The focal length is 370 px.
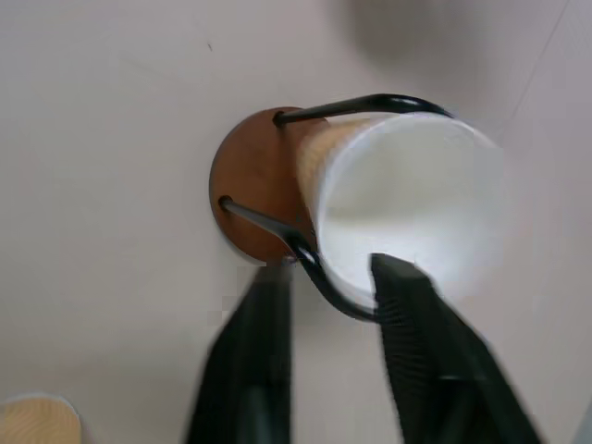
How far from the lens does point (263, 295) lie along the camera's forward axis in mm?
77

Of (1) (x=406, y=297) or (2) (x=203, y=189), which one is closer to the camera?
(1) (x=406, y=297)

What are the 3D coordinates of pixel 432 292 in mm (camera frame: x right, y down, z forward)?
(30, 15, 77)

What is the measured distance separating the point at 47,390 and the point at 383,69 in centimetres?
31.3

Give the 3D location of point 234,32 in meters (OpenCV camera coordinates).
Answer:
(-0.035, -0.117, 0.224)

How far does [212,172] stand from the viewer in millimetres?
239

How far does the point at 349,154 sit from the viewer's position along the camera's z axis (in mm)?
129

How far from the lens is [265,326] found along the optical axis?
0.230 feet

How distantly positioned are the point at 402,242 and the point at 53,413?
234mm

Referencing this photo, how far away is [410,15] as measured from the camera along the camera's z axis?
0.27m

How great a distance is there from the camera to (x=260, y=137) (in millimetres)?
243

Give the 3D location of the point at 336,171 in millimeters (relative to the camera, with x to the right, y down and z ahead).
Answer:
(16, -18, 127)

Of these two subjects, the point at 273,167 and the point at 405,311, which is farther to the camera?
the point at 273,167

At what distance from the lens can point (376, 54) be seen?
262mm

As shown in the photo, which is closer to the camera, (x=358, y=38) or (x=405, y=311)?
(x=405, y=311)

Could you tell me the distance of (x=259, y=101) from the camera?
0.24m

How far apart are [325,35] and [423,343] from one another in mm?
233

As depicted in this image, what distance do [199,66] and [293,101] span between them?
0.07 metres

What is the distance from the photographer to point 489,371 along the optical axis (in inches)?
2.48

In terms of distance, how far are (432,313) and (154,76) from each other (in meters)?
0.21
